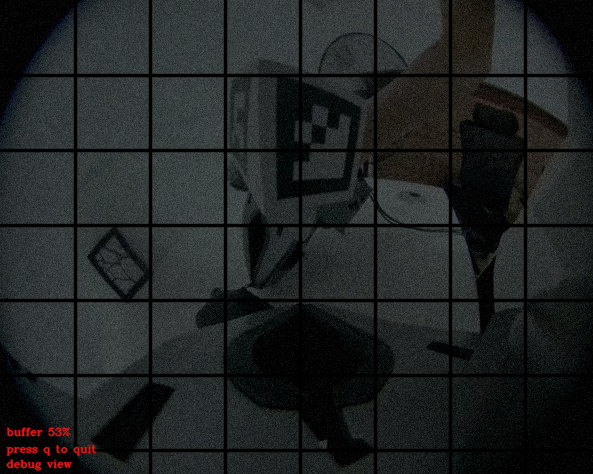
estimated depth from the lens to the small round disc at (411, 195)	26 cm.
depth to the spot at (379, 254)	18 cm.
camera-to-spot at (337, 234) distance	22 cm.
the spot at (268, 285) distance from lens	15 cm.
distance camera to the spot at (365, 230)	22 cm.
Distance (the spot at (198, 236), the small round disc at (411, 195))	52 cm.
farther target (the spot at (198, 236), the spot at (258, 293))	The spot at (198, 236).
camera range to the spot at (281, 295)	17 cm.
